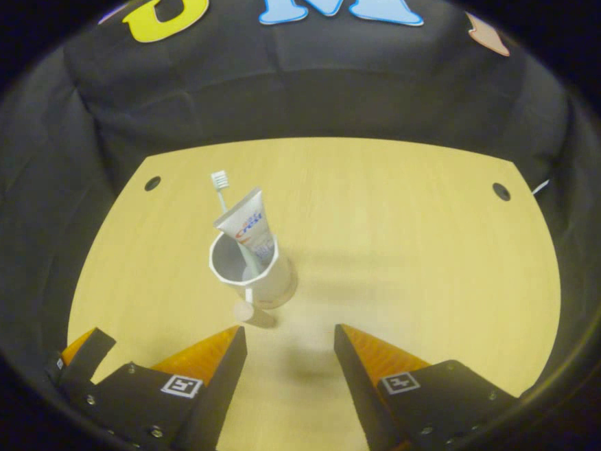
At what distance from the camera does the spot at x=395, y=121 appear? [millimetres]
467 millimetres

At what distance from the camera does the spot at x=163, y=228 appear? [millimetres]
386 millimetres

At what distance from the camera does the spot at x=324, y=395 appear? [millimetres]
199 millimetres

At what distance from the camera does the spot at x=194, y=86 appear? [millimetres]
433 millimetres

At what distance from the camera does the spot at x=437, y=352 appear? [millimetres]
208 millimetres

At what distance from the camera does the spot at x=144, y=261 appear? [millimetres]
345 millimetres

